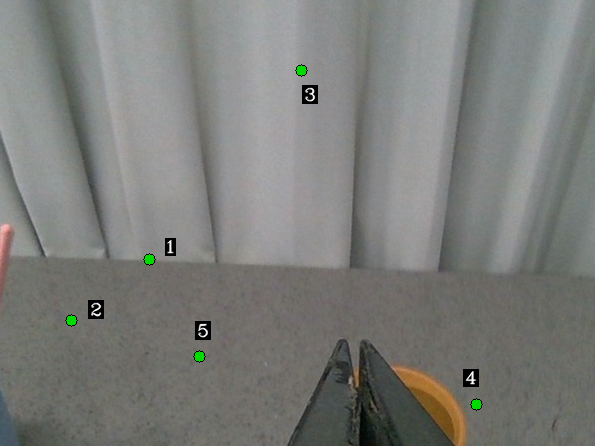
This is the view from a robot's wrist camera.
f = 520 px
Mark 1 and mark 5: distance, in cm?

19.0

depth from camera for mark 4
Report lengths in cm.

45.4

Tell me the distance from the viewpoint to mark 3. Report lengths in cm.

51.4

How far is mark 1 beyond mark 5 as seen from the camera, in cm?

14.3

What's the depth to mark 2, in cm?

55.5

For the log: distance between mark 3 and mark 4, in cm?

35.6

